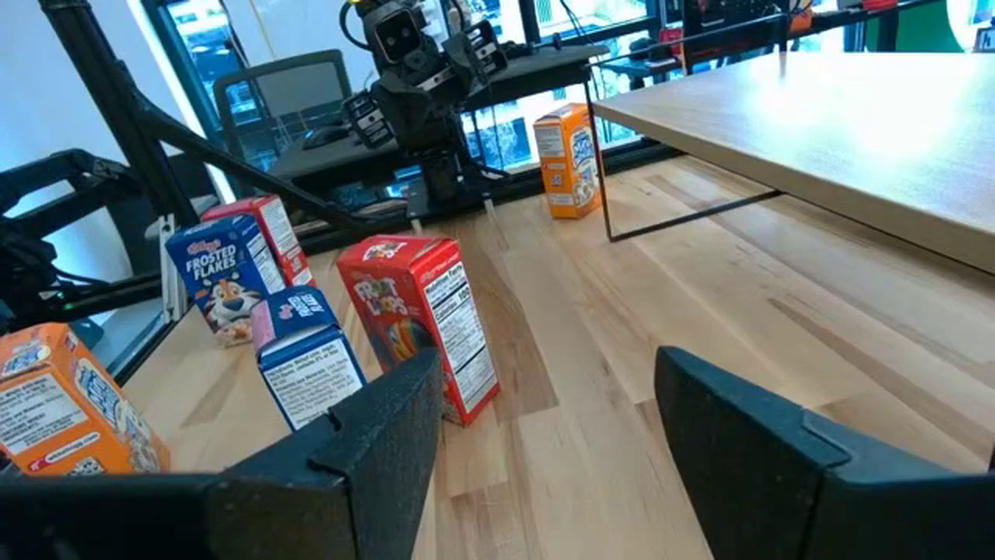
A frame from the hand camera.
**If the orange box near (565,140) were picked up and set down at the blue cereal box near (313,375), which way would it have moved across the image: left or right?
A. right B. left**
B

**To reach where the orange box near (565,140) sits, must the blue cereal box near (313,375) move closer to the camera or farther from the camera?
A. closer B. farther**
B

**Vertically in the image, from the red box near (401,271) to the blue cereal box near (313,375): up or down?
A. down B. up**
A

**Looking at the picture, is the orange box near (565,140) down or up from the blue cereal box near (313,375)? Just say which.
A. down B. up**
B

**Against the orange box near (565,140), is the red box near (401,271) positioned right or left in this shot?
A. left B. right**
A

